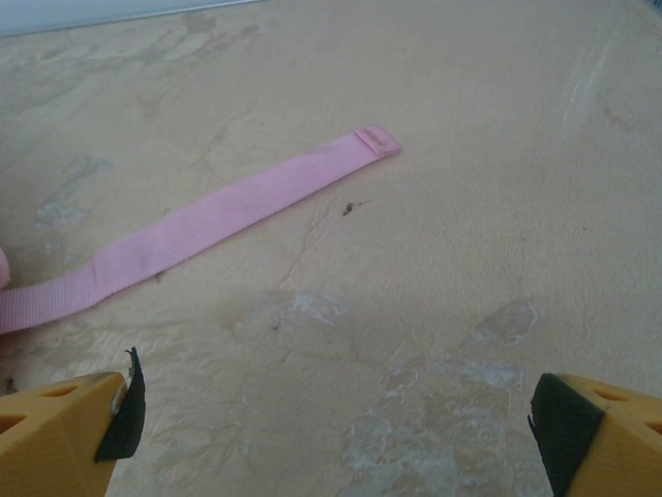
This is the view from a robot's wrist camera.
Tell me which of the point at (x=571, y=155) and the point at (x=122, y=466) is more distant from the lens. the point at (x=571, y=155)
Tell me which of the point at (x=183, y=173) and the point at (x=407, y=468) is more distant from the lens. the point at (x=183, y=173)
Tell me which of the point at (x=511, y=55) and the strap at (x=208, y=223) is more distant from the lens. the point at (x=511, y=55)
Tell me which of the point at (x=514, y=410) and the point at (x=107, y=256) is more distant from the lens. the point at (x=107, y=256)
